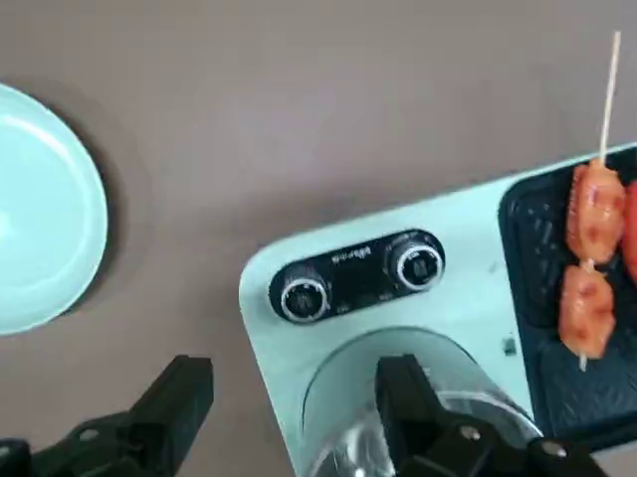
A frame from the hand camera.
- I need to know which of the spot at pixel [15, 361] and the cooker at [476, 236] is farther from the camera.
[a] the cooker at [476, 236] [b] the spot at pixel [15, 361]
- [b]
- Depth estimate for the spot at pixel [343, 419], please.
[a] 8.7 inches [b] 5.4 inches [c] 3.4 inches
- [a]
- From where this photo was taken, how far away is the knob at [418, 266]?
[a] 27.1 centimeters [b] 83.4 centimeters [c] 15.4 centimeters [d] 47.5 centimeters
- [a]
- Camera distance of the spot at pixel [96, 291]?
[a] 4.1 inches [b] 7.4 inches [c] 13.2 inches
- [c]
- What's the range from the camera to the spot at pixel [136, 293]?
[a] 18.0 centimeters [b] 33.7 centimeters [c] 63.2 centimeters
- [b]
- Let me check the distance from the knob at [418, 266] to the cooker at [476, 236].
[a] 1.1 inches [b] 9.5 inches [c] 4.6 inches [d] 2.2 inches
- [d]
